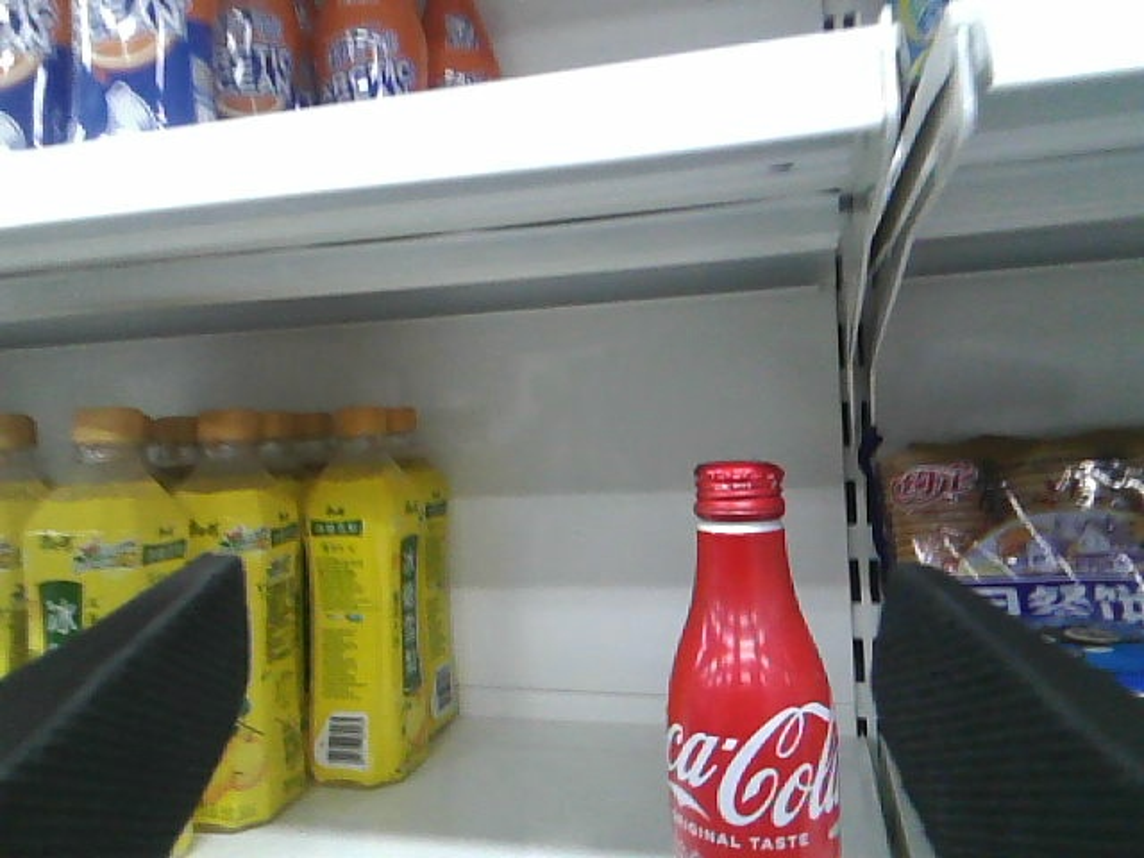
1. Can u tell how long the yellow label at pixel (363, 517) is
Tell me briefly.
Probably 17.6 cm.
